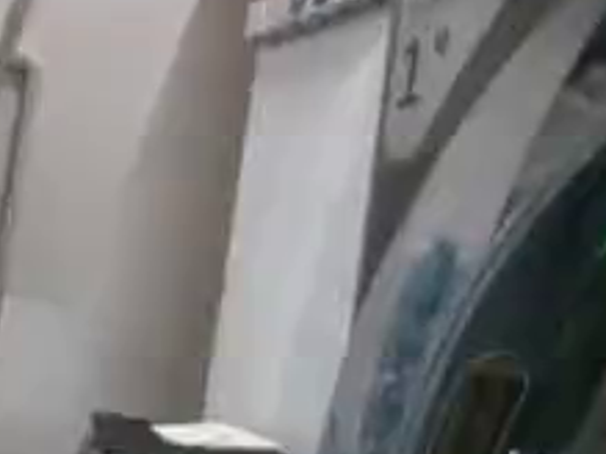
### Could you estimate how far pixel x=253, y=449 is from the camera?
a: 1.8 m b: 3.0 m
a

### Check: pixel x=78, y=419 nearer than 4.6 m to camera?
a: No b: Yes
b

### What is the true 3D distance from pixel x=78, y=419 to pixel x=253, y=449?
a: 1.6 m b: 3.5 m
a

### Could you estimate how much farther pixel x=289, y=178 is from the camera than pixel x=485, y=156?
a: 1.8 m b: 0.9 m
a

